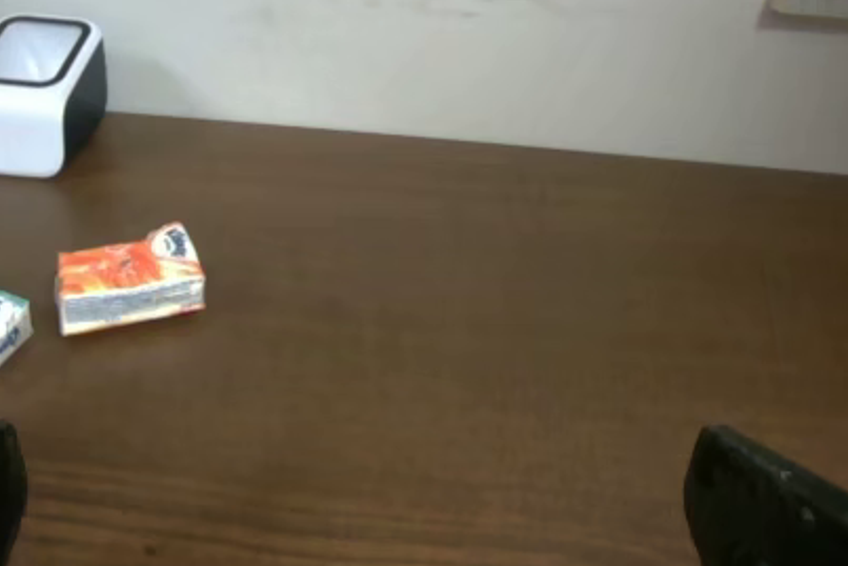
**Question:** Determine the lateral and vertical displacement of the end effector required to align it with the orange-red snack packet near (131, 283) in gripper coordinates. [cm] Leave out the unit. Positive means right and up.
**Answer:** (-11.7, -11.2)

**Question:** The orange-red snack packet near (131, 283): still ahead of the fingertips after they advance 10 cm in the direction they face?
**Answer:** yes

